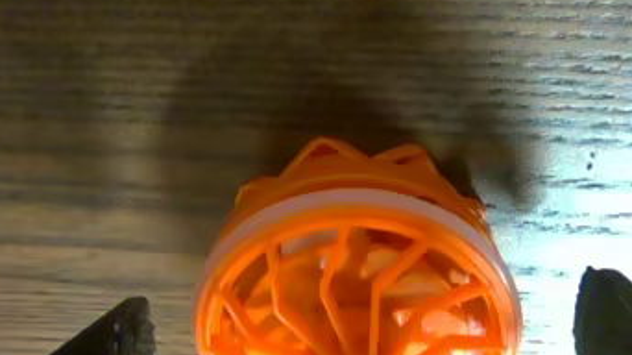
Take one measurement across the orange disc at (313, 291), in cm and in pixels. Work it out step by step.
Actual size ≈ 4.7 cm
Endpoints: (200, 291), (516, 291)
Apparent size = 516 - 200 = 316 px
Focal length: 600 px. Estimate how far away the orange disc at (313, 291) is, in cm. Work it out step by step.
Depth = focal length × actual size / apparent size = 600 × 4.7 / 316 = 8.9 cm
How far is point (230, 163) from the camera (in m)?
0.109
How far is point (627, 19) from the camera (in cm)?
9.7
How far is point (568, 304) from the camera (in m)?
0.118
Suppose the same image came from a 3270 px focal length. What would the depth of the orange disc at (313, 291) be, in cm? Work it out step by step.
Depth = focal length × actual size / apparent size = 3270 × 4.7 / 316 = 48.6 cm
